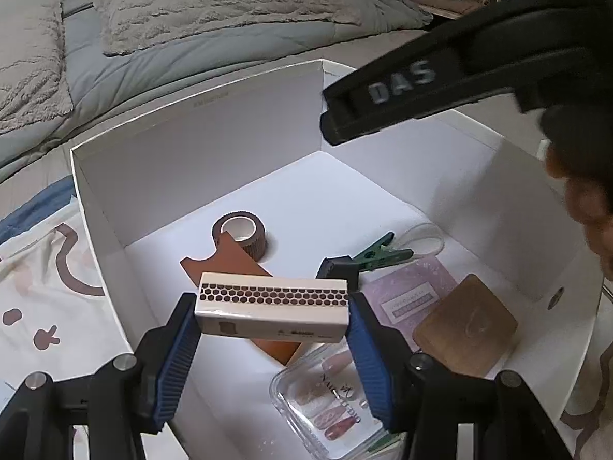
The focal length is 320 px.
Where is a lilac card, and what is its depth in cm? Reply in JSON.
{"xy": [400, 298], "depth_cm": 22.2}
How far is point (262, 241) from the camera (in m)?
0.263
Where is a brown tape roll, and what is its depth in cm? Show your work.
Pixel: (242, 226)
Opposite edges: (214, 223), (265, 241)
Apparent size = √((265 − 214)² + (241 − 223)²) = 54 px
True size ≈ 4.6 cm
Depth = focal length × true size ÷ apparent size = 320 × 4.6 ÷ 54 = 27.3 cm
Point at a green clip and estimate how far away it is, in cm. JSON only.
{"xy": [375, 256], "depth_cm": 24.8}
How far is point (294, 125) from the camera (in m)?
0.326
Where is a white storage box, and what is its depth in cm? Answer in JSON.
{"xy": [199, 155], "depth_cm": 28.0}
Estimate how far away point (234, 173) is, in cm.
31.4
